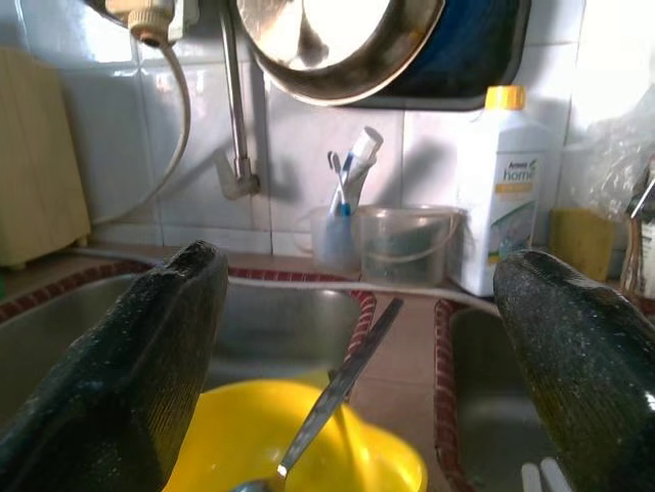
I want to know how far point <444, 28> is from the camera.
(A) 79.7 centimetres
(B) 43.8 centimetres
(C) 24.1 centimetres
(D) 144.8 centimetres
B
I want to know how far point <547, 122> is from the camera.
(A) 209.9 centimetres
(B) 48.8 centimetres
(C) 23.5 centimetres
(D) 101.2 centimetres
B
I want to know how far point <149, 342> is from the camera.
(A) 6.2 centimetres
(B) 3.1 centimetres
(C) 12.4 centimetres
A
